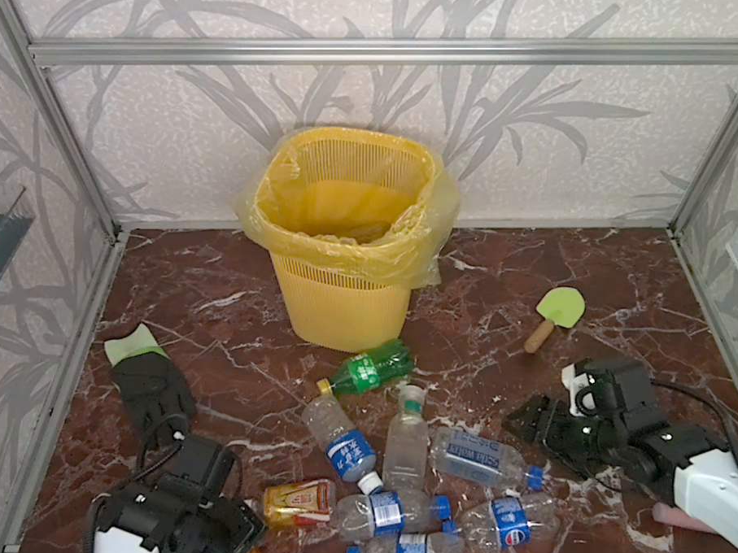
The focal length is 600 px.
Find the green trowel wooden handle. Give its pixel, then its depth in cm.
(565, 306), 110.7 cm
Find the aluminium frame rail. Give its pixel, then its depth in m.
(45, 52), 0.961 m
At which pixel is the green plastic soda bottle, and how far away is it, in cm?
(391, 361), 97.3 cm
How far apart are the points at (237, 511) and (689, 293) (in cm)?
91.0
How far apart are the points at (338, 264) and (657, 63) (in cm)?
67.1
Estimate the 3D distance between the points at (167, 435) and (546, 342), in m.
0.650
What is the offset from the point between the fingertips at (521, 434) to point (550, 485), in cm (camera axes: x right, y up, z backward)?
5.3, -8.5, -3.6
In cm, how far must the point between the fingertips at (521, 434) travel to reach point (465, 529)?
15.3
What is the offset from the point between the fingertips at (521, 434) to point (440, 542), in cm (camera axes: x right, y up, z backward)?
-11.9, -14.0, 3.3
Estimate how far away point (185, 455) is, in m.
0.667
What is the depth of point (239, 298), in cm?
112.8
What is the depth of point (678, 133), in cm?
113.0
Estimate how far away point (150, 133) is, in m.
1.114
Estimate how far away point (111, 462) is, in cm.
91.8
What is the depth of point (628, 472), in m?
0.639
